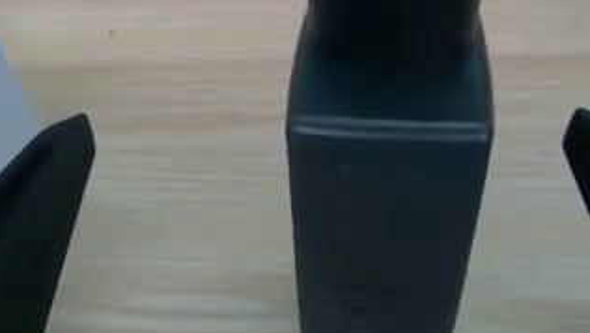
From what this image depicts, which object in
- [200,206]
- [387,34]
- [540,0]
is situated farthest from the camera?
[540,0]

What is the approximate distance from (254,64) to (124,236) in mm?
120

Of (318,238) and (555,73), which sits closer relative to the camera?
(318,238)

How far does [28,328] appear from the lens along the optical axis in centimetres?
9.0

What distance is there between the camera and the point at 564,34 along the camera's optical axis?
0.311 m

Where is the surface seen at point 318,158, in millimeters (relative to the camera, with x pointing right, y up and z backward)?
(4, 1, -97)

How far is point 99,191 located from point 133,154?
0.024 metres

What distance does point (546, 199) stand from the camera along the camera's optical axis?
0.227 m

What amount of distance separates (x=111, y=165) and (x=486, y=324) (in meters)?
0.160

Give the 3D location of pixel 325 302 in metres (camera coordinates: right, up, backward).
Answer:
(0.006, -0.027, -0.124)

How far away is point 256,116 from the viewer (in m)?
0.276

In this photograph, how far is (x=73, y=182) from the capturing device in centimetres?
11.2

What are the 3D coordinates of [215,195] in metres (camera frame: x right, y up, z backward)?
(-0.032, -0.012, -0.240)

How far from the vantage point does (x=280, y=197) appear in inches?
9.32

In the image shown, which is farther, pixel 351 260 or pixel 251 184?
pixel 251 184

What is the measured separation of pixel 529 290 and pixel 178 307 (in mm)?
114

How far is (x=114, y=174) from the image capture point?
252 mm

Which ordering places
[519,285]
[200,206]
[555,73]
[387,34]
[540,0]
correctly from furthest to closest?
[540,0] → [555,73] → [200,206] → [519,285] → [387,34]

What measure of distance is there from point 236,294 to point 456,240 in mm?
113

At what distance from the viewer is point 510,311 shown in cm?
19.2

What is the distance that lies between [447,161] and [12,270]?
0.217ft

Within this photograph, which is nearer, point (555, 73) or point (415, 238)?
point (415, 238)

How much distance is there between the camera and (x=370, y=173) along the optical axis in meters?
0.098
